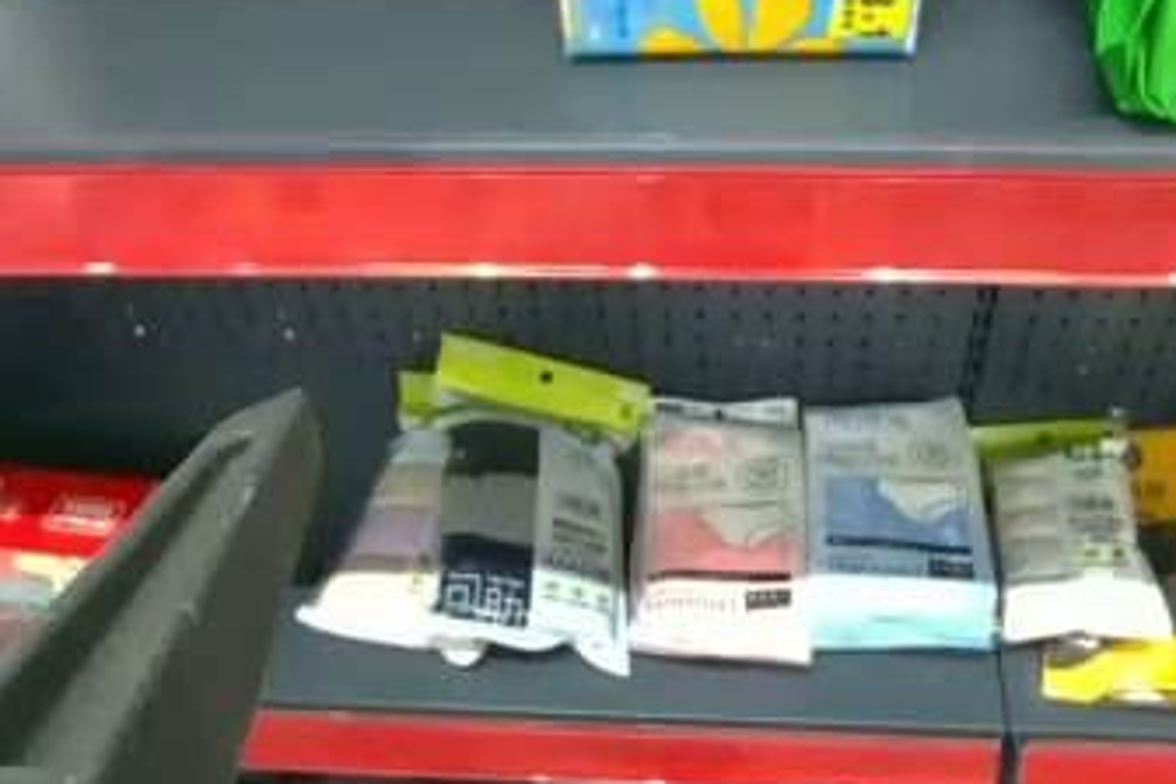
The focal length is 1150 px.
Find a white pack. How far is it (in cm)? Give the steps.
Position in the image: (722, 449)
Edge pixels: (638, 532), (803, 532)
Size in the image = 803 − 638 = 165 px
True size ≈ 11.1 cm
Depth = focal length × true size / size in the image = 1150 × 11.1 / 165 = 77.4 cm
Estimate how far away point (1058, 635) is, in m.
0.74
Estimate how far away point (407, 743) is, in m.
0.75
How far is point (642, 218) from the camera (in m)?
0.41
